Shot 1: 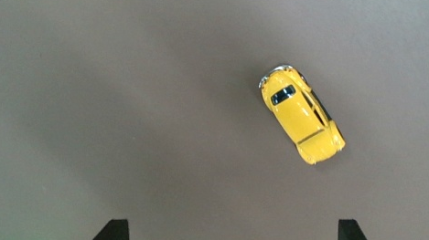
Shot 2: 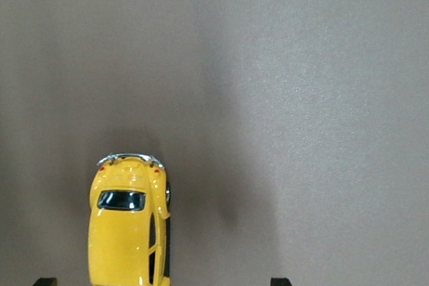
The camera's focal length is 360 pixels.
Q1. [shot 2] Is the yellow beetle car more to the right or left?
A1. left

